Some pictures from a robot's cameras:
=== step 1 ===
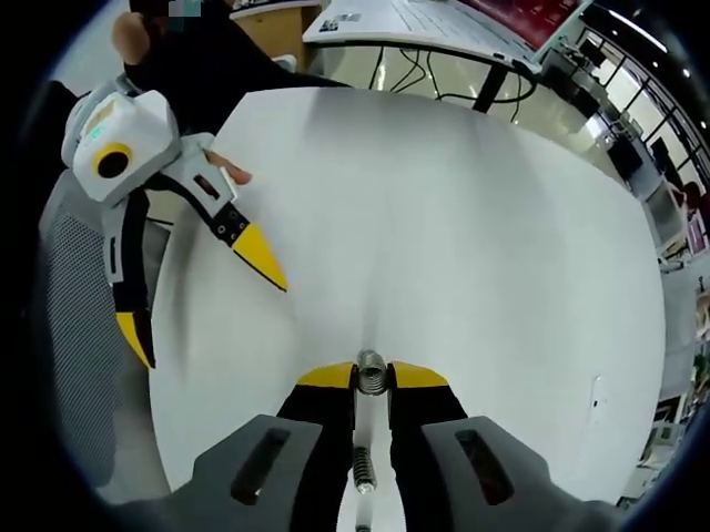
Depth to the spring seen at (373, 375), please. About 10.9 centimetres
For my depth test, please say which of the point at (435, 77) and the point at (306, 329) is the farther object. The point at (435, 77)
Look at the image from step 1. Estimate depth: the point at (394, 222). About 22.5 centimetres
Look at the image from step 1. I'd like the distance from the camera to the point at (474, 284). About 21.0 centimetres
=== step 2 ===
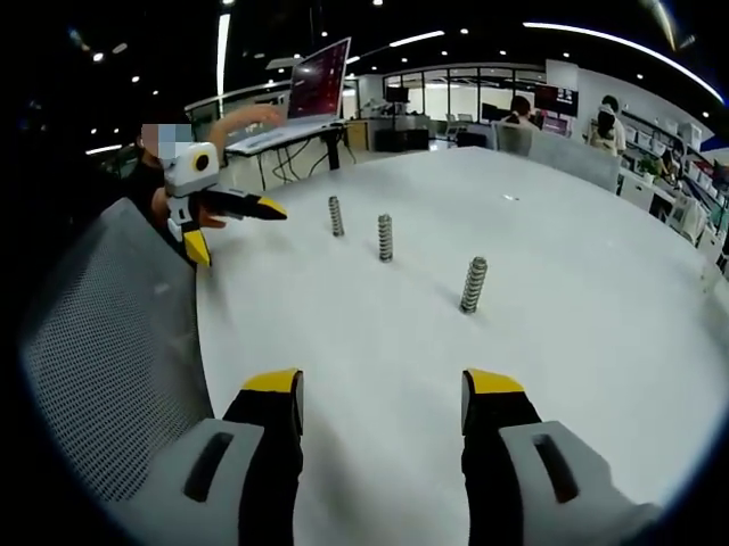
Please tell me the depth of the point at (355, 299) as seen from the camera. About 23.9 centimetres
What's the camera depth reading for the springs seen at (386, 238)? About 26.9 centimetres
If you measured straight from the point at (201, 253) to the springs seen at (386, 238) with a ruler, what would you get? About 20.2 centimetres
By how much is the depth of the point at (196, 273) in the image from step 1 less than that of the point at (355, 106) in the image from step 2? 464.9 centimetres
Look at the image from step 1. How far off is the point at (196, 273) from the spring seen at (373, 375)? About 19.7 centimetres
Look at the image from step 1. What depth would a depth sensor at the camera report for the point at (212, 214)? About 12.5 centimetres
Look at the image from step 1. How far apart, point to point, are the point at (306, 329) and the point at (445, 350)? About 12.1 centimetres
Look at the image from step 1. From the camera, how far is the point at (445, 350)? About 18.7 centimetres
